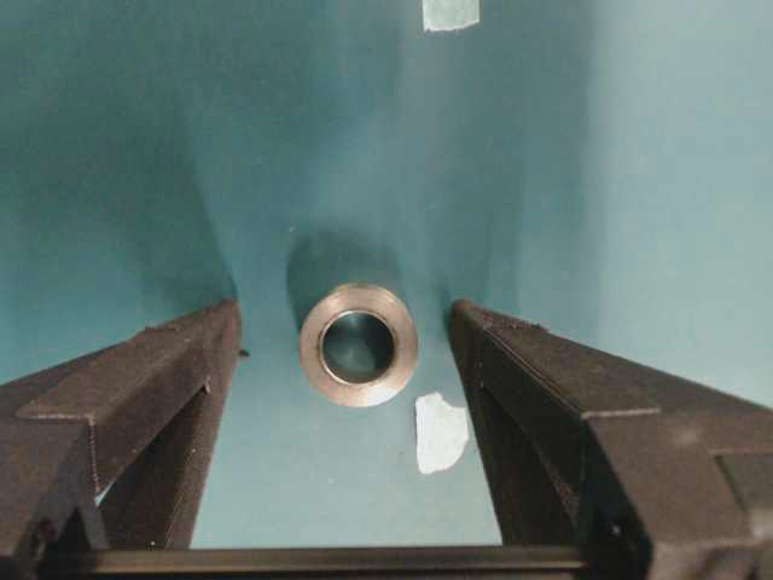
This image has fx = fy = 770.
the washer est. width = 2.3 cm
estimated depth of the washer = 16.0 cm
